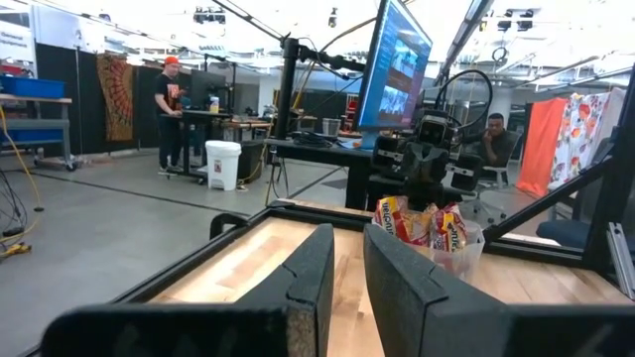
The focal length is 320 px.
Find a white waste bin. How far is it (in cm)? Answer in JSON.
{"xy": [223, 150], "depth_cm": 401.0}
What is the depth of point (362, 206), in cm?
117.7
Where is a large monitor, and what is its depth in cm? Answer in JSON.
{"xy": [400, 44], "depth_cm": 110.3}
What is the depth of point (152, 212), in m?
3.085
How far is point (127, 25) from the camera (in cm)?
514.5
